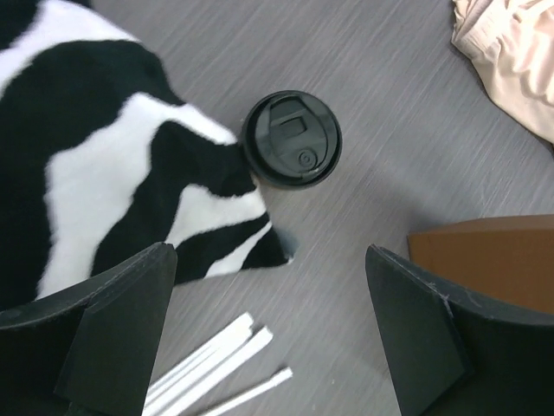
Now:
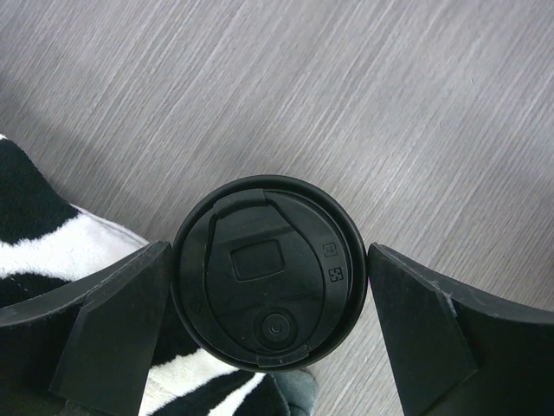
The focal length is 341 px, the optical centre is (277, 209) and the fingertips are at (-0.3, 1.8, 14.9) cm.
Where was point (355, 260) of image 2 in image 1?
[338, 138]
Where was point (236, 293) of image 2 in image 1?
[286, 143]
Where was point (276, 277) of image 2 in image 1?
[304, 135]
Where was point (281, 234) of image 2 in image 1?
[303, 114]
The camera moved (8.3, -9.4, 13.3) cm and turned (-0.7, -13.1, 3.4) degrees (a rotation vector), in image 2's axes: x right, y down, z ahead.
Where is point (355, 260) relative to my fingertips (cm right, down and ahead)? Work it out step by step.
Same point in image 1: (338, 138)
Lens distortion: small
Corrected for the turn = (338, 138) rotated by (0.7, 13.1, -3.4) degrees = (419, 122)
Parallax in y = 122 - 260 = -138 px
Pixels from centre = 122 - 209 = -87 px
Depth = (focal length · move down - pixels from centre · move ahead) / parallax = (341 · (-9.4) - (-87) · 13.3) / (-138) = (-3205.4 - (-1157.1)) / (-138) = -2048.3 / (-138) = 14.8 cm
Right of the camera = (x - centre x) · depth / focal length = (355 - 277) · 14.8 / 341 = 3.4 cm
Down from the camera = (y - centre y) · depth / focal length = (260 - 209) · 14.8 / 341 = 2.2 cm
From the fingertips = (right, down, depth) - fingertips = (3.4, 2.2, 14.8) - (-0.3, 1.8, 14.9) = (3.7, 0.4, -0.1) cm
If I closed now, would that point be between the fingertips? maybe
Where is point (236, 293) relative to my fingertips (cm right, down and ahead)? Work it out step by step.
Same point in image 1: (286, 143)
Lens distortion: small
Corrected for the turn = (286, 143) rotated by (0.7, 13.1, -3.4) degrees = (362, 134)
Parallax in y = 134 - 293 = -159 px
Pixels from centre = 134 - 209 = -75 px
Depth = (focal length · move down - pixels from centre · move ahead) / parallax = (341 · (-9.4) - (-75) · 13.3) / (-159) = (-3205.4 - (-997.5)) / (-159) = -2207.9 / (-159) = 13.9 cm
Right of the camera = (x - centre x) · depth / focal length = (236 - 277) · 13.9 / 341 = -1.7 cm
Down from the camera = (y - centre y) · depth / focal length = (293 - 209) · 13.9 / 341 = 3.4 cm
From the fingertips = (right, down, depth) - fingertips = (-1.7, 3.4, 13.9) - (-0.3, 1.8, 14.9) = (-1.4, 1.6, -1.0) cm
If I closed now, would that point be between the fingertips? yes
